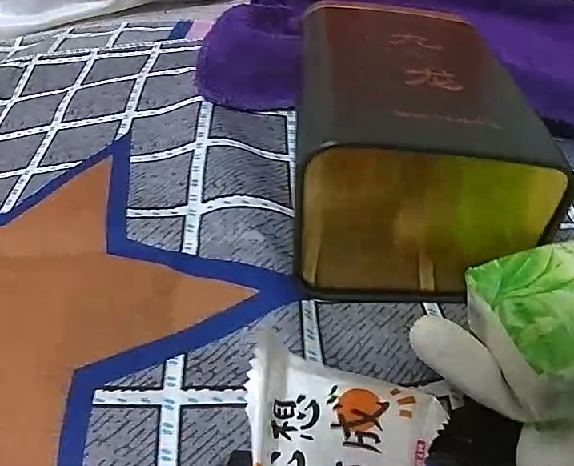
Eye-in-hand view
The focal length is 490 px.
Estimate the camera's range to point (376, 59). 6.1 inches
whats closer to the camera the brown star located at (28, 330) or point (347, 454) point (347, 454)
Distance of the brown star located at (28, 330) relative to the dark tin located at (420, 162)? 5.3 inches
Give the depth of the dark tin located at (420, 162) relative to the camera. 4.8 inches
